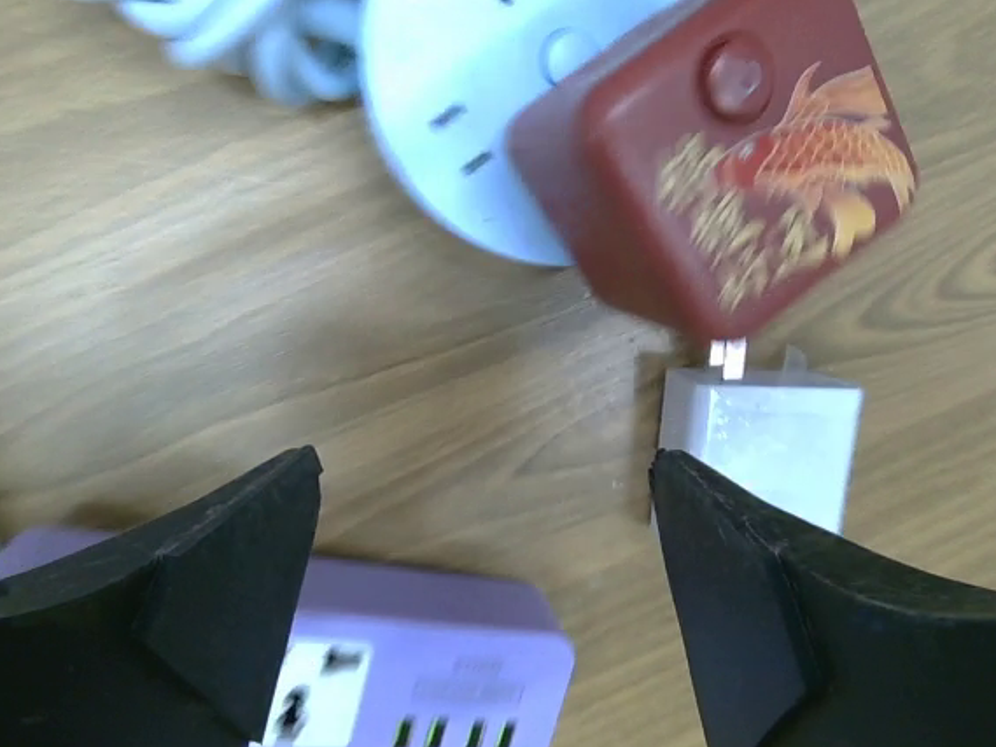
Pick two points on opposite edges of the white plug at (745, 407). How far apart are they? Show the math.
Physical size ≈ 6.0 cm
Edges: (671, 369), (852, 462)
Size in pixels = √((852 − 671)² + (462 − 369)²) = 203 px
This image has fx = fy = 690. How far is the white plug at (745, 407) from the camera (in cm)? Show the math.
Distance = focal length × physical size / size in pixels = 690 × 6.0 / 203 = 20.4 cm
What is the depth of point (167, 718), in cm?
8.4
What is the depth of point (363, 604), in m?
0.189
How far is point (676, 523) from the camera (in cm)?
13.2
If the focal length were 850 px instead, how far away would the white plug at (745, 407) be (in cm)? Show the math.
Distance = focal length × physical size / size in pixels = 850 × 6.0 / 203 = 25.1 cm
